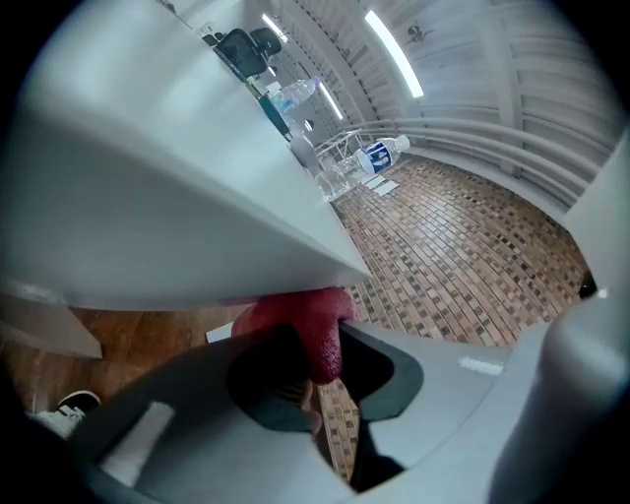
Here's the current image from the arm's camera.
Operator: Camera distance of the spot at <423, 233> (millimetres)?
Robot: 1115
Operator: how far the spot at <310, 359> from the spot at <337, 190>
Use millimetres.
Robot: 287
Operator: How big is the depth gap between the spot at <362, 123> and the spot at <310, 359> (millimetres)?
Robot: 2920
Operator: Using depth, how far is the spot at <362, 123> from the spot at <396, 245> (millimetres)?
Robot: 3577
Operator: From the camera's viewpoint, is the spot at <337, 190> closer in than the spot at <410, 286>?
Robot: Yes
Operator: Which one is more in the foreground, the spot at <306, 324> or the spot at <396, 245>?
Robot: spot at <306, 324>
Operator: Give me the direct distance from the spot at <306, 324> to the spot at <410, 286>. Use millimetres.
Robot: 1107
